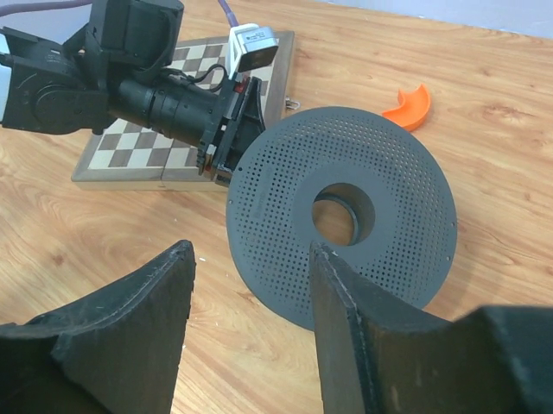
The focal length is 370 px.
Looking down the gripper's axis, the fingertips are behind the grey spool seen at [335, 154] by 15.5 cm.
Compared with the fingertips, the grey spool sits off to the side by 6.8 cm right.
